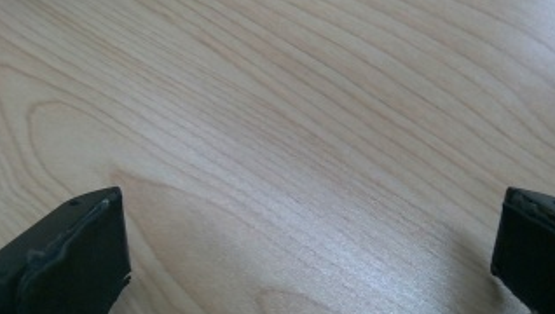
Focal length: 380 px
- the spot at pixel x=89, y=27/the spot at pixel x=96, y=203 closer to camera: the spot at pixel x=96, y=203
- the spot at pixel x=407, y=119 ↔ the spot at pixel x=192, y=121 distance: 0.069 m
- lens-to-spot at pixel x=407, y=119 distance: 0.123 m
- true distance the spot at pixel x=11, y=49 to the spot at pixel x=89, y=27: 0.029 m
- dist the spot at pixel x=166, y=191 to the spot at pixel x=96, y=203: 0.036 m
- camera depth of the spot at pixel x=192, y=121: 0.124 m
